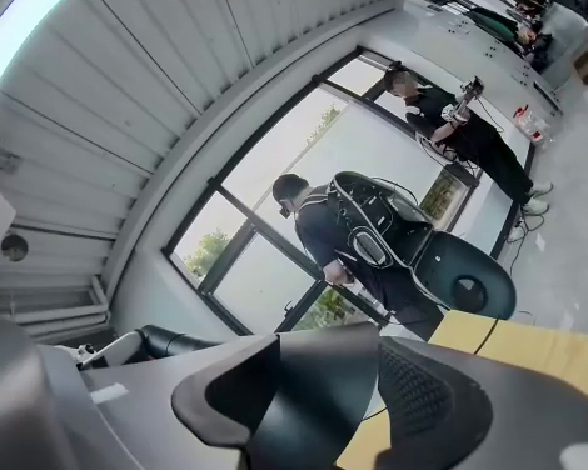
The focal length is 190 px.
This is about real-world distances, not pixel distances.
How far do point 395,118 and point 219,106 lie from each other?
1.758 metres

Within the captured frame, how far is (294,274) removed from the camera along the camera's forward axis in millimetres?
1644

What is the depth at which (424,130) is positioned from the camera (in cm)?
103.1

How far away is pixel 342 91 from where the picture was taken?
5.857 feet

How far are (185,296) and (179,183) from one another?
41.31 inches

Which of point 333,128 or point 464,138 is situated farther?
point 333,128

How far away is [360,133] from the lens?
174.9 centimetres

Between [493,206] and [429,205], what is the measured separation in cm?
60.0

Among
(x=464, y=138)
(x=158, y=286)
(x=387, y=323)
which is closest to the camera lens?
(x=464, y=138)

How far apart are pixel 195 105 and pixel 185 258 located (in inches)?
59.01

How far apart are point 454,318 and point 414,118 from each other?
4.400 ft

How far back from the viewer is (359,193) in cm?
71.6

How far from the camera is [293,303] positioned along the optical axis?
1.609 meters

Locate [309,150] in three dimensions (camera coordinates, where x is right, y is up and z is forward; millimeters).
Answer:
(141, 853, 1824)

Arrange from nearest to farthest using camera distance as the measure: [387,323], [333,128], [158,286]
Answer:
[387,323] < [158,286] < [333,128]

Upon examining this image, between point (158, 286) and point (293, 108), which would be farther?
point (293, 108)

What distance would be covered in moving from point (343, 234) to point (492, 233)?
1450 millimetres

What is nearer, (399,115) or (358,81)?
(399,115)

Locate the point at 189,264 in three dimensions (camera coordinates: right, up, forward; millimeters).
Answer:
(-1108, -297, 1903)

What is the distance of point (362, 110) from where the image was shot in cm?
178.1

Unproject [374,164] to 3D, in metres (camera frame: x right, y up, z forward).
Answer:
(0.767, 0.702, 1.675)

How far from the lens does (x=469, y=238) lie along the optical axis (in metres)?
1.095

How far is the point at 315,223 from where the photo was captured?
783mm
